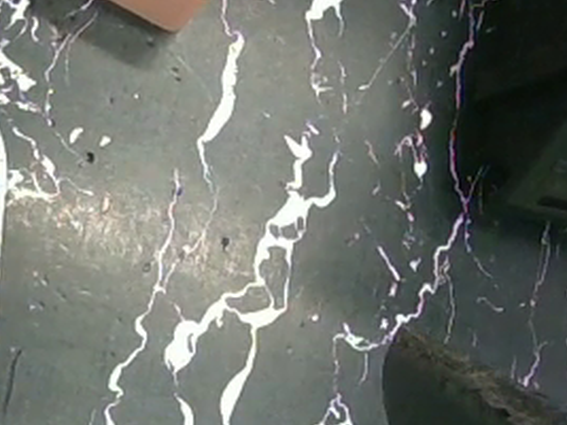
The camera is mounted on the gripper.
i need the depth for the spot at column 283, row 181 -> 13.8 in.
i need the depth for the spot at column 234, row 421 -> 13.0 in.
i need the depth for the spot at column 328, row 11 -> 14.4 in.
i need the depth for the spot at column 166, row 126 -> 13.1 in.
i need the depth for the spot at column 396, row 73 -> 14.8 in.
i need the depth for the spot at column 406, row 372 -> 5.5 in.
